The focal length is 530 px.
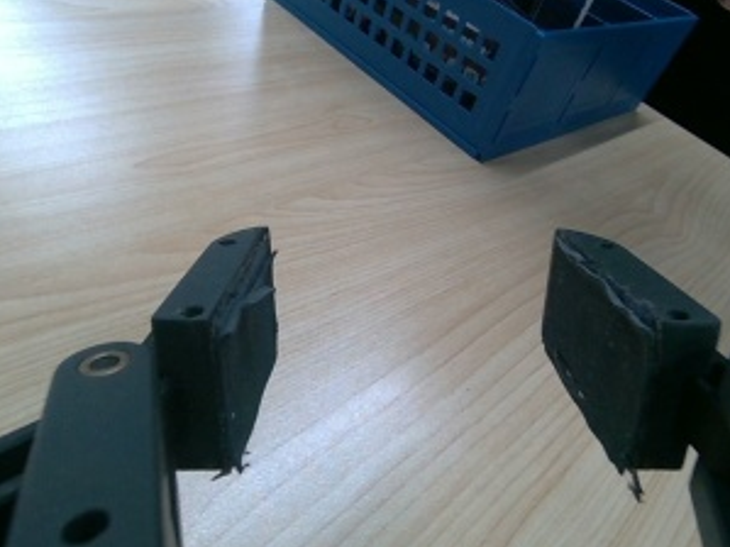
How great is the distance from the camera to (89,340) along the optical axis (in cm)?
19.4

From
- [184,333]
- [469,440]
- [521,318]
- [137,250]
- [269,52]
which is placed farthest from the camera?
[269,52]

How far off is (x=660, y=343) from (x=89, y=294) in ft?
0.654

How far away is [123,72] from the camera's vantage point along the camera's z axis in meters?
0.315

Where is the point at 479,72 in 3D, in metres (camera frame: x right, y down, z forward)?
(0.074, -0.130, 0.340)

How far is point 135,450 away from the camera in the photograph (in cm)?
5.9

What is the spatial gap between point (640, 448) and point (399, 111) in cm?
32.4

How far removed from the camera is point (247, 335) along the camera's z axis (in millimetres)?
85

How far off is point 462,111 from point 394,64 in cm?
6.7

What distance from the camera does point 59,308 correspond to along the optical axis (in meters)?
0.199

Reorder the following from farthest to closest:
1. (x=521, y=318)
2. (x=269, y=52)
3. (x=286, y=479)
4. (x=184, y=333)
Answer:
(x=269, y=52) > (x=521, y=318) > (x=286, y=479) > (x=184, y=333)

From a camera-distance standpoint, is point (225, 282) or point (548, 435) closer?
point (225, 282)

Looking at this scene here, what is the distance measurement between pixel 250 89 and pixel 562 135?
24.1 centimetres

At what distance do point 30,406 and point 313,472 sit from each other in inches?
3.72

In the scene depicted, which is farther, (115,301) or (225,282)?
(115,301)

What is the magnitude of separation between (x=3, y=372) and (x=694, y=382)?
0.198m

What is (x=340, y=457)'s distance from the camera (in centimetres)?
18.7

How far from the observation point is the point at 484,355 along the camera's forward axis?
0.777 feet

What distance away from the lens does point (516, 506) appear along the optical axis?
0.191m

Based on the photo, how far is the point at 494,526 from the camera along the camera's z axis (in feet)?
0.602

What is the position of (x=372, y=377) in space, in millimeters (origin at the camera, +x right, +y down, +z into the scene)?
(3, 42, 214)

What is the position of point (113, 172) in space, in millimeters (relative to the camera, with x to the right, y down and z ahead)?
(-120, -49, 256)

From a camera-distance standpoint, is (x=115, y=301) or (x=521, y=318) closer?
(x=115, y=301)
